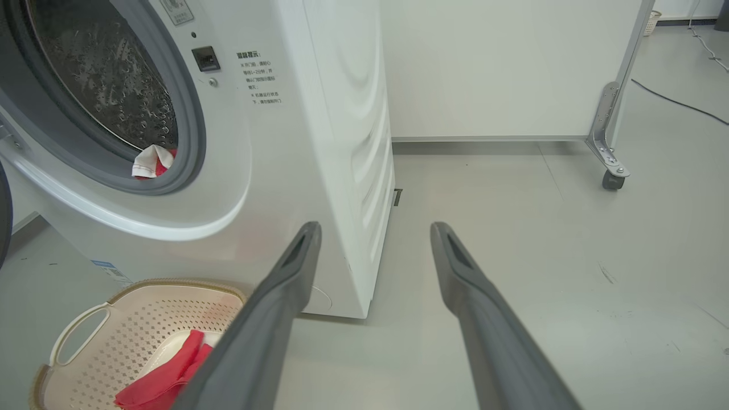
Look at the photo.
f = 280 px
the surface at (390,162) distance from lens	31 inches.
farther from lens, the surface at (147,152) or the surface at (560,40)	The surface at (560,40).
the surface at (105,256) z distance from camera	21 inches.
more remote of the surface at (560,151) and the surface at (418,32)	The surface at (560,151).
